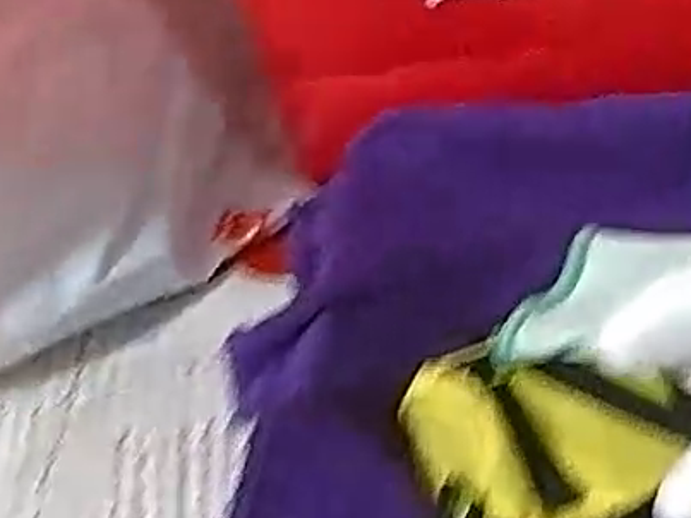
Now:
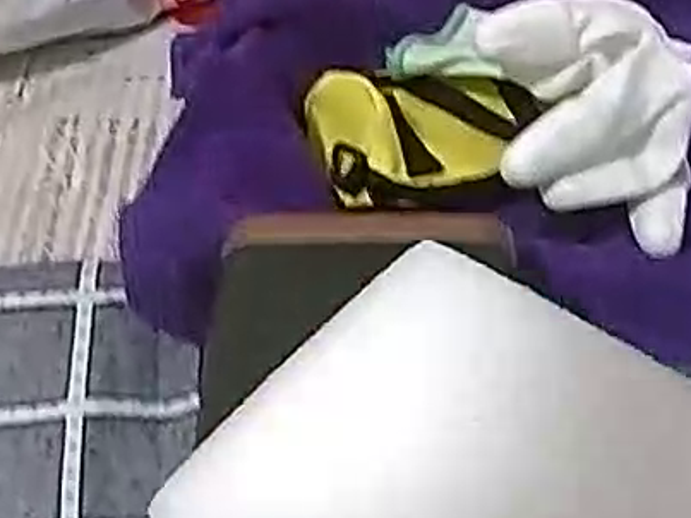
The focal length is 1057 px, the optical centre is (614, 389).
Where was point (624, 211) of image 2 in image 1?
out of view
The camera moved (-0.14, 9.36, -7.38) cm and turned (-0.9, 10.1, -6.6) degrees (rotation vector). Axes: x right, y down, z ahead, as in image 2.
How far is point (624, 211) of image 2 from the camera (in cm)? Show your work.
In image 1: out of view, so can't triangulate
Depth ≈ 36.2 cm
